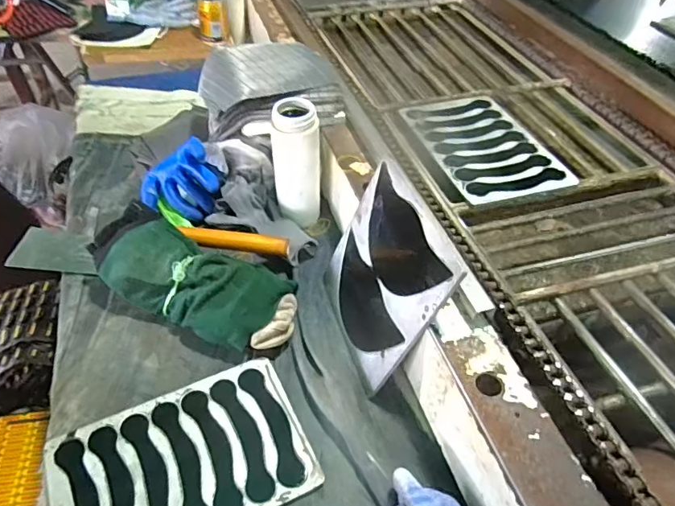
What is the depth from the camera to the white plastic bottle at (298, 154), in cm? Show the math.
Edge pixels: (294, 96), (298, 225)
Physical size across the line of sight: about 18.2 cm
Apparent size = sqrt((298 - 294)^2 + (225 - 96)^2) = 129 px
Focal length: about 490 px
Distance from the camera = focal length * physical size / apparent size = 490 * 18.2 / 129 = 69.1 cm
